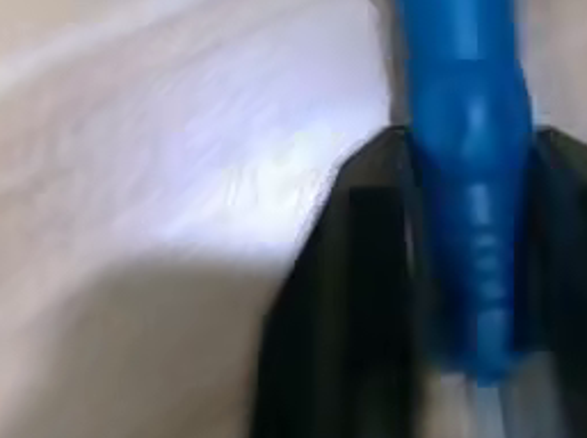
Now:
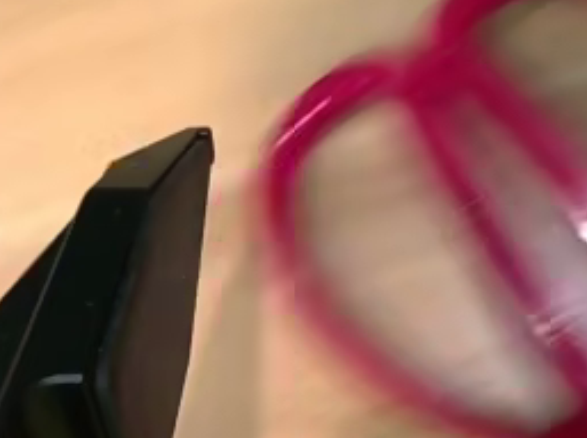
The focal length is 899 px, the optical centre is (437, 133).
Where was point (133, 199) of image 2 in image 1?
on the gripper
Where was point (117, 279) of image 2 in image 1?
on the gripper
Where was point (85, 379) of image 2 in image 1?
on the gripper
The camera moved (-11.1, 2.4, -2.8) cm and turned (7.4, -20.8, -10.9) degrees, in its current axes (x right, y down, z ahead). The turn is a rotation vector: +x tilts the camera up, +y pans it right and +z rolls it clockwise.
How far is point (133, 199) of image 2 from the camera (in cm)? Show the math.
Match in image 1: it moves with the camera, so can't triangulate
Depth: about 9.9 cm
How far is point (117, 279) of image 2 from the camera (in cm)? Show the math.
Match in image 1: it moves with the camera, so can't triangulate
Depth: about 8.7 cm
